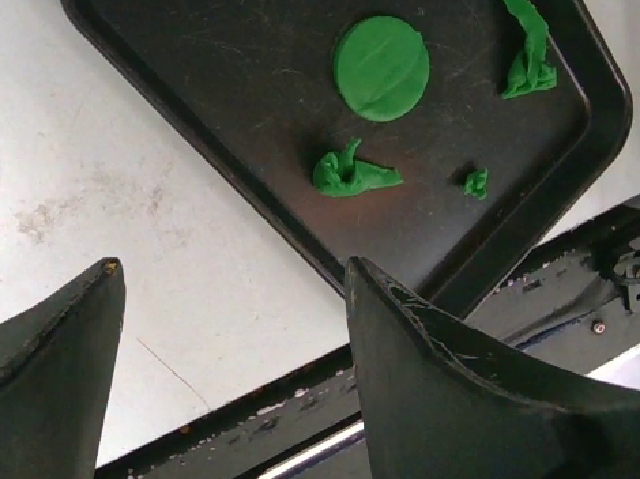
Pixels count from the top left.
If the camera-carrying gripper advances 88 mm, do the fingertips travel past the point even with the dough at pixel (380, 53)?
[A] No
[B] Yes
[A] No
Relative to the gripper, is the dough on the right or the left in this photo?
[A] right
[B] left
[A] right
